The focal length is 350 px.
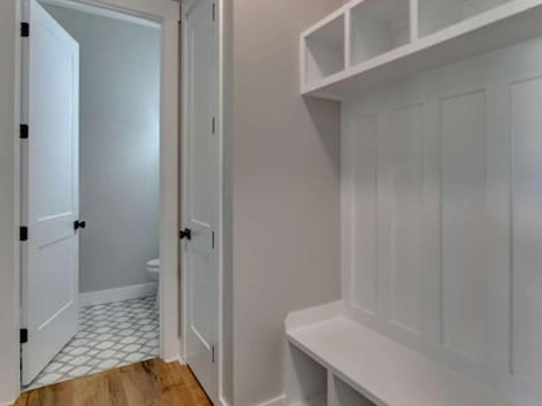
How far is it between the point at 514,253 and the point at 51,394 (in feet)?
7.96

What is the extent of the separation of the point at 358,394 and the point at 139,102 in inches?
128

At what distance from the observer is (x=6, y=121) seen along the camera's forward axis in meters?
1.96

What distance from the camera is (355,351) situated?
1559 mm

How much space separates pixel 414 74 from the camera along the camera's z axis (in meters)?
1.40

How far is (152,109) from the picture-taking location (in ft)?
12.1

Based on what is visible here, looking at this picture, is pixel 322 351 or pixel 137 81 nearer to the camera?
pixel 322 351

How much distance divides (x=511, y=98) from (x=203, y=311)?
5.91 ft

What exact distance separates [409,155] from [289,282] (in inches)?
33.5

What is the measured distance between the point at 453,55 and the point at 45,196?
2.39m

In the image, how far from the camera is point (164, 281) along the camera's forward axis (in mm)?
2414

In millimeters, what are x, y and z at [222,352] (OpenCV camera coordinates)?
(-221, 717, 1774)

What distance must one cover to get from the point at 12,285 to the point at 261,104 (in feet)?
5.43

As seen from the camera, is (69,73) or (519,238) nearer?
(519,238)

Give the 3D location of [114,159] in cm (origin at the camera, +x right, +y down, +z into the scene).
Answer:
(-151, -45, 355)

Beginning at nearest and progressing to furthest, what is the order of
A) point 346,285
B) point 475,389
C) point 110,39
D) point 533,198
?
1. point 533,198
2. point 475,389
3. point 346,285
4. point 110,39

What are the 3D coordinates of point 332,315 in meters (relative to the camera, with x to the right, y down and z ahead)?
(0.34, 0.60, 1.89)

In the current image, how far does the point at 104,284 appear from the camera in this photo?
3.57 metres

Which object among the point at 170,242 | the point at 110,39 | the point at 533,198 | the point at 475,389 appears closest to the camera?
the point at 533,198

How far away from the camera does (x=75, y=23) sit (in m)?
3.27

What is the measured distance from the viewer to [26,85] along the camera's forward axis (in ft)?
6.74

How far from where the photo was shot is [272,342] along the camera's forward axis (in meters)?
1.75

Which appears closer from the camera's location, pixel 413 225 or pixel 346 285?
pixel 413 225
